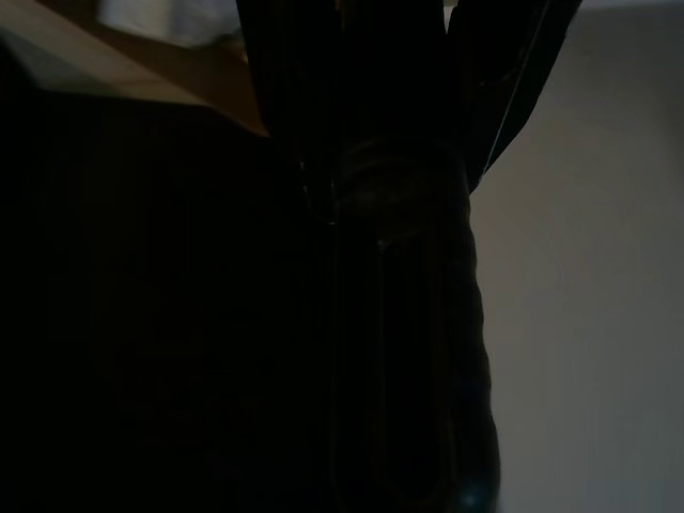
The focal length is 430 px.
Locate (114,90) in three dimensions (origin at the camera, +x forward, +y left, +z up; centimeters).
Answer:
(80.6, 43.7, 33.8)

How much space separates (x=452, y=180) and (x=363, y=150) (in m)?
0.014

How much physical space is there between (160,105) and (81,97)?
16.0 centimetres

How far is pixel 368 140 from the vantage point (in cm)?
6.3

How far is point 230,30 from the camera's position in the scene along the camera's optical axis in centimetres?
64.0

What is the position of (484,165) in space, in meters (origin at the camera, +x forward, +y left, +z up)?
(0.074, -0.025, 0.018)

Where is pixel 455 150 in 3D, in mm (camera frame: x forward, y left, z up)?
(63, -17, 17)

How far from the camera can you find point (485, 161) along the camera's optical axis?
0.242 ft

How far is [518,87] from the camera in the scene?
0.065 m

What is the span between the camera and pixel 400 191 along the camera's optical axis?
62 millimetres

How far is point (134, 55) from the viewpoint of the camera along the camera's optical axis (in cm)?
58.7

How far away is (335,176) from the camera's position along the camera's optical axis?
0.218ft

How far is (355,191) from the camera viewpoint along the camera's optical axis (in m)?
0.064

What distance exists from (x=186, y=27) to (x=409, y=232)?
0.665 m

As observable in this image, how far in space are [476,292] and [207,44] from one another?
72.9 centimetres

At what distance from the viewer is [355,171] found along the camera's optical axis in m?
0.064
